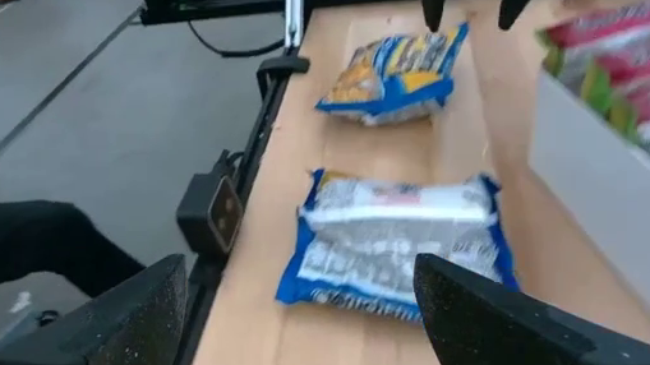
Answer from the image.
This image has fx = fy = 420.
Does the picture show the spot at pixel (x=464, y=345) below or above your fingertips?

The spot at pixel (x=464, y=345) appears below the fingertips in the picture.

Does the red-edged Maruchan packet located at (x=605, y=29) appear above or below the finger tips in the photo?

The red-edged Maruchan packet located at (x=605, y=29) appears above the finger tips in the photo.

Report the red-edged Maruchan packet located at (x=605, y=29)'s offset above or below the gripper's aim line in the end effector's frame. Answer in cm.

Move 6.3 cm up.

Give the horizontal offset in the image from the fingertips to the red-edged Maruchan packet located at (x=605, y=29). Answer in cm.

Probably 19.2 cm right.

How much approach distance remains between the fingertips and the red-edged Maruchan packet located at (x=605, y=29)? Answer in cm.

16.8 cm from the fingertips.

